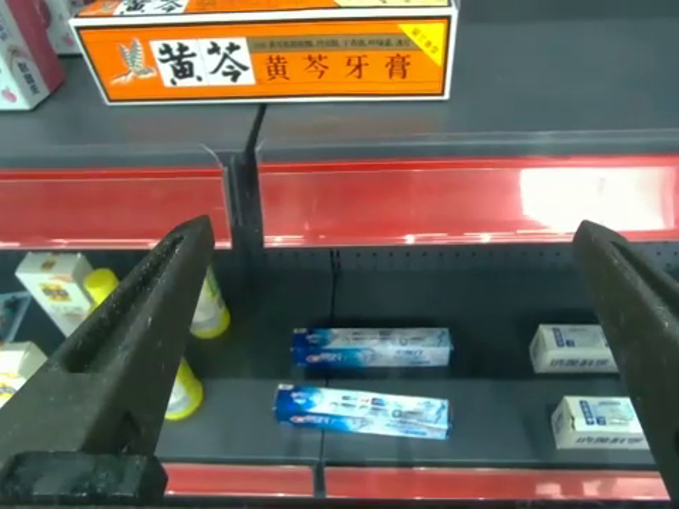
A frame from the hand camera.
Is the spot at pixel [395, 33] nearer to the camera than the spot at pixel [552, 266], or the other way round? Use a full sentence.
In this photo, of the spot at pixel [552, 266] and the spot at pixel [395, 33], the one closer to the camera is the spot at pixel [395, 33].
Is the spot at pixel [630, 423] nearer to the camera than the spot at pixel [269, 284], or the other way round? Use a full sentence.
In this photo, of the spot at pixel [269, 284] and the spot at pixel [630, 423], the one closer to the camera is the spot at pixel [630, 423].
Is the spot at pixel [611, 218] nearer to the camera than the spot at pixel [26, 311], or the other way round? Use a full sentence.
In this photo, of the spot at pixel [26, 311] and the spot at pixel [611, 218], the one closer to the camera is the spot at pixel [611, 218].
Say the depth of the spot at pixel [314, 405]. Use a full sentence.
The distance from the camera to the spot at pixel [314, 405] is 53.3 centimeters.
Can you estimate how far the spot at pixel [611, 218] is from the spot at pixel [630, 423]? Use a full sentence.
The spot at pixel [630, 423] and the spot at pixel [611, 218] sit about 36.6 centimeters from each other.
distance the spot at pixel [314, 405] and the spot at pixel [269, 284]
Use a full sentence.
The vector from the spot at pixel [314, 405] to the spot at pixel [269, 284] has a length of 21.7 centimeters.
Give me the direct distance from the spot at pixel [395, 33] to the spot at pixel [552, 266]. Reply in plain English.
Straight-line distance, the spot at pixel [395, 33] to the spot at pixel [552, 266]: 56.2 centimeters.
